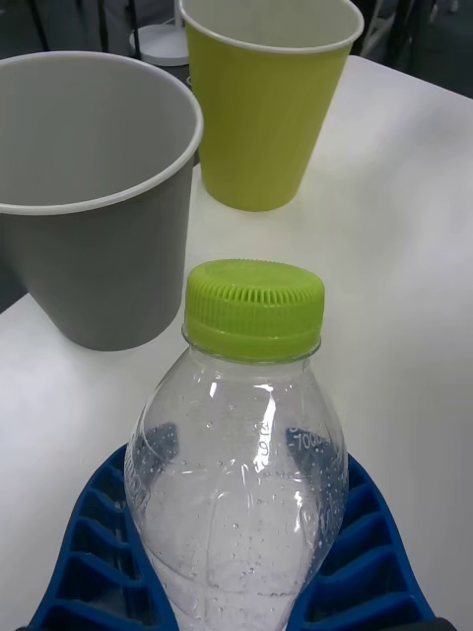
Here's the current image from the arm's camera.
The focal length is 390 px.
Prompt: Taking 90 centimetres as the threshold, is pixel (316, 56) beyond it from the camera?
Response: No.

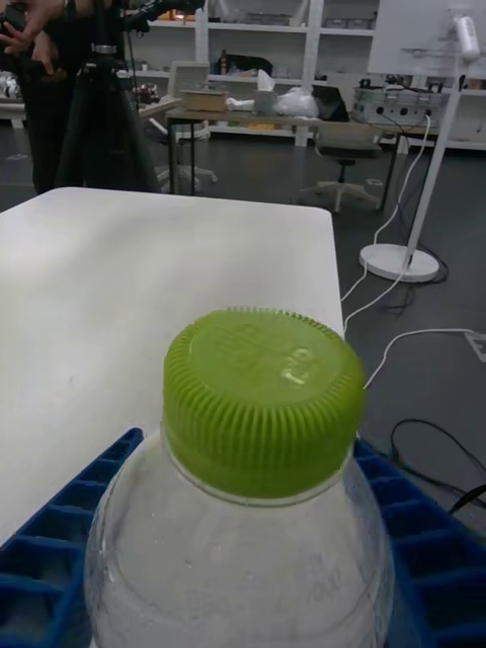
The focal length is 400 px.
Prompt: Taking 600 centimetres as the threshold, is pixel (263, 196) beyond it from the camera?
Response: No.

